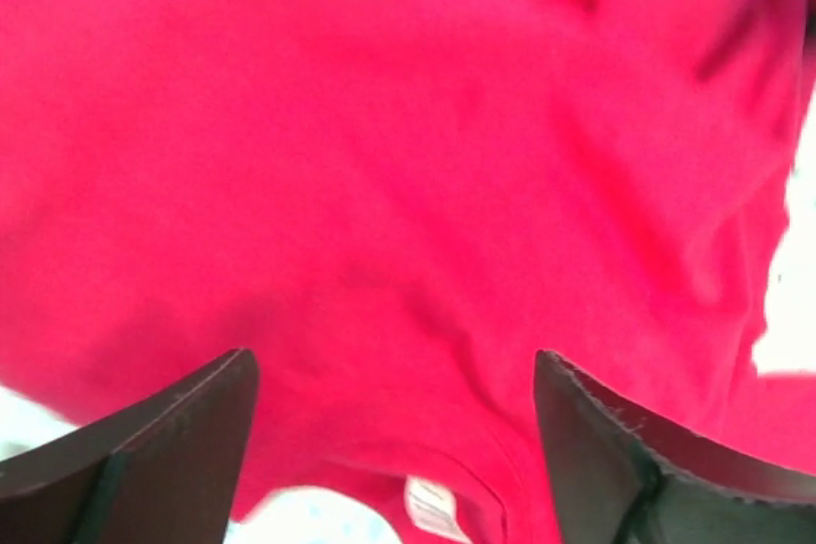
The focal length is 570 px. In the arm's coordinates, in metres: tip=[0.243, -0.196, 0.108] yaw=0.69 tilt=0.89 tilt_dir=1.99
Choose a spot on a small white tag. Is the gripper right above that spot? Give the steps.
Small white tag: at (430, 500)
Where the gripper would land: (329, 325)
Gap right in the picture ≈ 0.041 m
Gap up in the picture ≈ -0.074 m
Picture right, in the arm's axes = (cos(yaw), sin(yaw)) = (cos(0.69), sin(0.69)) = (0.771, 0.637)
Picture up, in the arm's axes = (-sin(yaw), cos(yaw)) = (-0.637, 0.771)
Move = gap right × picture right + gap up × picture up = 0.041 × (0.771, 0.637) + (-0.074) × (-0.637, 0.771) = (0.079, -0.031) m
Target = tip + move = (0.243, -0.196) + (0.079, -0.031) = (0.322, -0.227) m
Length of the move = √(0.079² + (-0.031)²) = 0.085 m
Lined up (within 0.02 m)? 0.085 ≥ 0.02, so no
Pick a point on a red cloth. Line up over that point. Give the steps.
Red cloth: at (397, 154)
Where the gripper would land: (329, 325)
Gap right in the picture ≈ 0.028 m
Gap up in the picture ≈ 0.073 m
Picture right, in the arm's axes = (cos(yaw), sin(yaw)) = (cos(0.69), sin(0.69)) = (0.771, 0.637)
Picture up, in the arm's axes = (-sin(yaw), cos(yaw)) = (-0.637, 0.771)
Move = gap right × picture right + gap up × picture up = 0.028 × (0.771, 0.637) + 0.073 × (-0.637, 0.771) = (-0.025, 0.074) m
Target = tip + move = (0.243, -0.196) + (-0.025, 0.074) = (0.218, -0.122) m
Length of the move = √((-0.025)² + 0.074²) = 0.078 m
Lined up already (within 0.02 m)? 0.078 ≥ 0.02, so no
